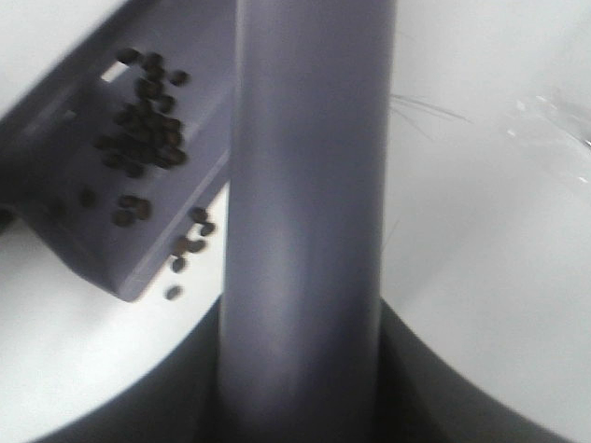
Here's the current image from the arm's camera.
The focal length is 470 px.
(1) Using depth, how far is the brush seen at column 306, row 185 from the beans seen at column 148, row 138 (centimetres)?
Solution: 19.3
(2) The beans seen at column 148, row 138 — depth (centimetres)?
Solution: 25.3
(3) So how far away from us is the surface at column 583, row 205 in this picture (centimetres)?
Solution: 24.6
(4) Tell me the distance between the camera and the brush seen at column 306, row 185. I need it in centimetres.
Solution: 8.3
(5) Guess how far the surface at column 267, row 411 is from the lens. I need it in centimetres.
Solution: 8.4
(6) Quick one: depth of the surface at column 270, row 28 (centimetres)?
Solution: 8.5
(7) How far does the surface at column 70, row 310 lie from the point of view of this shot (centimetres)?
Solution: 26.7
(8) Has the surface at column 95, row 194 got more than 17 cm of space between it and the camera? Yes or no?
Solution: Yes.
